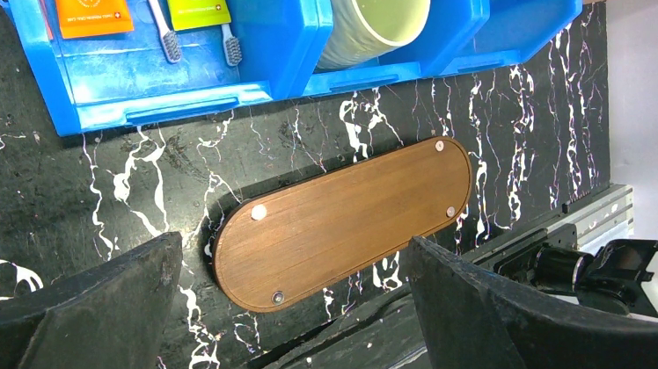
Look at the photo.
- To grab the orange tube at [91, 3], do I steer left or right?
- left
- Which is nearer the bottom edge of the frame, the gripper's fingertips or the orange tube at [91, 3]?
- the gripper's fingertips
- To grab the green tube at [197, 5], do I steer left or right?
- left
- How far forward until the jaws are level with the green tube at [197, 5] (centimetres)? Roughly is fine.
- roughly 21 cm
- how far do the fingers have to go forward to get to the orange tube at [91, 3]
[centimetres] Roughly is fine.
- roughly 18 cm
